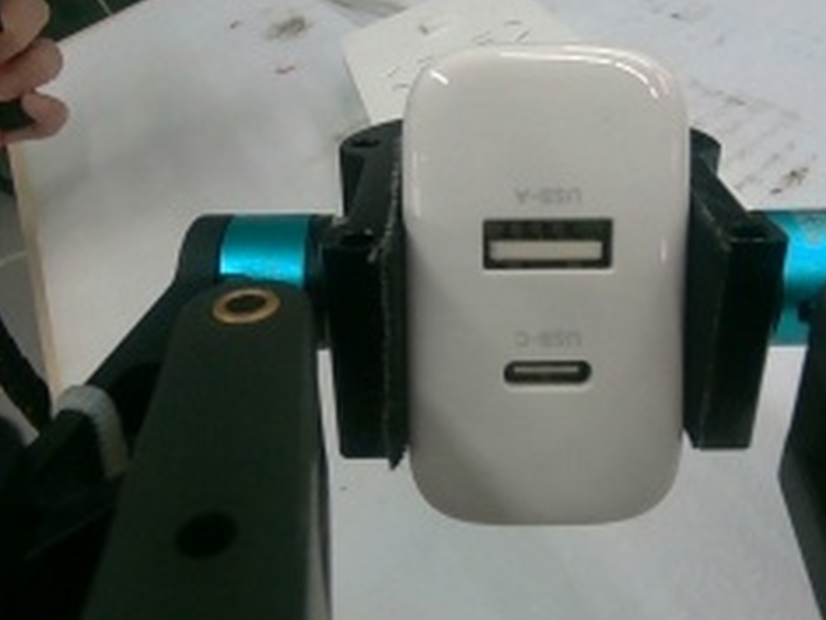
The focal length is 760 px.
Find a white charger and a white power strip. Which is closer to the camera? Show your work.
White charger: pixel (547, 127), depth ~ 9.1 cm
White power strip: pixel (484, 15), depth ~ 33.1 cm
Comparison: 9.1 < 33.1
Answer: white charger
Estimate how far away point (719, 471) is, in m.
0.183
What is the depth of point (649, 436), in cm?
9.5
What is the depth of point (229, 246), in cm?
9.1
